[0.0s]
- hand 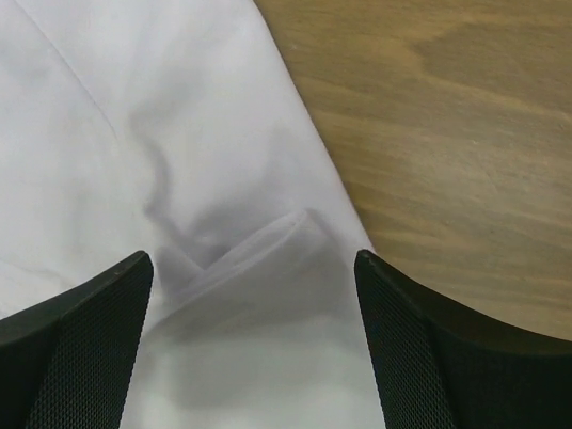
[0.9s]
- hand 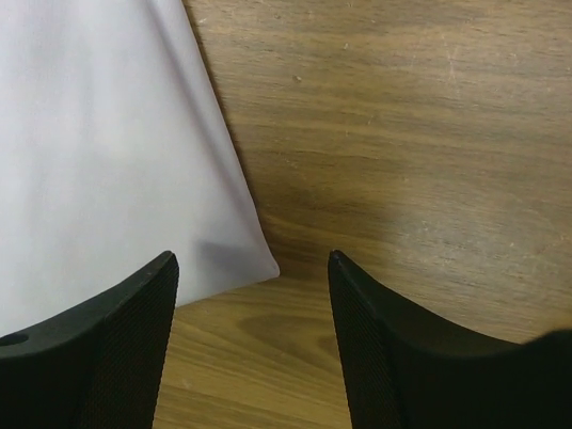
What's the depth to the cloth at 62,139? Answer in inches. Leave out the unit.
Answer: 6.7
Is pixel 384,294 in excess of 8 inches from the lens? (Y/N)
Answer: N.
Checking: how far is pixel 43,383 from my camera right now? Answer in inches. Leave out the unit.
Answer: 2.4
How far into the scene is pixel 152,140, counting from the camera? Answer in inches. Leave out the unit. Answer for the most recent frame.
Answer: 6.5
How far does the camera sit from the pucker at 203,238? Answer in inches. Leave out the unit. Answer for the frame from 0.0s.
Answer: 7.0
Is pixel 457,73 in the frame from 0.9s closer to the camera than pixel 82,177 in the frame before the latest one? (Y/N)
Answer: Y.
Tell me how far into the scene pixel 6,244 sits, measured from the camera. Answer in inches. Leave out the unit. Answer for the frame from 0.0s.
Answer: 7.4
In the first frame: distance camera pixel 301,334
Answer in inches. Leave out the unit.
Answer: 6.9
